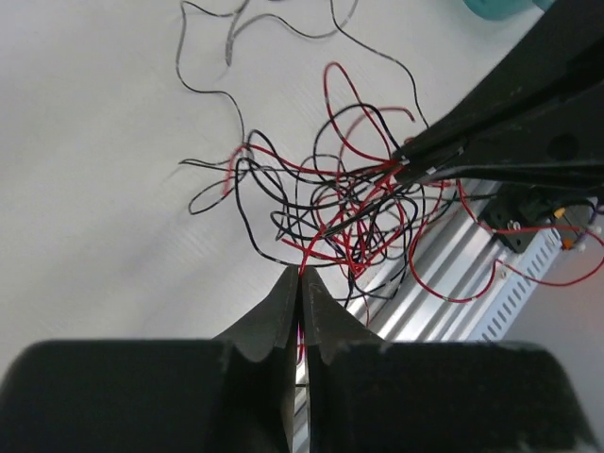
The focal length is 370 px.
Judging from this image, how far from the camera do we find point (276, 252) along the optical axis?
1.078 ft

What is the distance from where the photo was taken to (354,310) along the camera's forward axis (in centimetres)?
35.4

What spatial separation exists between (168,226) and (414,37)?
314mm

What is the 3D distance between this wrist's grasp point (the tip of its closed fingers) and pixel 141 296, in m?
0.19

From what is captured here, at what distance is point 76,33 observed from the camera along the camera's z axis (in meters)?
0.28

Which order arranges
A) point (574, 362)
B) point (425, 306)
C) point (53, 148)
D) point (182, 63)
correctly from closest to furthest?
point (53, 148)
point (182, 63)
point (425, 306)
point (574, 362)

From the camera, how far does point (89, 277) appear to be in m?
0.28

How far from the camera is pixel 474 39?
0.40 m

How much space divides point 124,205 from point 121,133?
57mm

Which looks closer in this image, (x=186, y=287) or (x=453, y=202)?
(x=186, y=287)

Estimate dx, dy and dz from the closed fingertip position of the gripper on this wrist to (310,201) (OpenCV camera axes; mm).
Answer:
(19, -47, 190)

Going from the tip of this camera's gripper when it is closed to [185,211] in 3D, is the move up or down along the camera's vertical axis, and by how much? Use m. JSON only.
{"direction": "up", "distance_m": 0.035}

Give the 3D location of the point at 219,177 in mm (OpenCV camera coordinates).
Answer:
(-62, -48, 314)

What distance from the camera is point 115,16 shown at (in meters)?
0.29

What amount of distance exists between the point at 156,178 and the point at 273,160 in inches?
3.93

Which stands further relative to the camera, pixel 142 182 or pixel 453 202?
pixel 453 202

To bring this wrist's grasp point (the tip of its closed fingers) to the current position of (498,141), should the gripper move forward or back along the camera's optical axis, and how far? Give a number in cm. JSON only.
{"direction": "back", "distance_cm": 2.8}

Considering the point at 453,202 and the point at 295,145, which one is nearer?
the point at 295,145

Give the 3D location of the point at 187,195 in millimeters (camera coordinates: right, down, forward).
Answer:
(-87, -31, 305)

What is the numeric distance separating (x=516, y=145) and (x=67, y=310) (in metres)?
0.30

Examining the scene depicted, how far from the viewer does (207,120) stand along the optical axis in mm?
311

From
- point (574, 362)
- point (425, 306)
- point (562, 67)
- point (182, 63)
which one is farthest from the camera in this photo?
point (574, 362)

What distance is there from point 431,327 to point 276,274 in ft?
0.59

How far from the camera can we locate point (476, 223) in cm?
40.1

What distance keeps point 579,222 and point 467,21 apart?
28.4cm

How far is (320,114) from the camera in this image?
0.34 metres

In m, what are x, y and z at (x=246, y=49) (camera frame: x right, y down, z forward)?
(-0.039, -0.163, 0.323)
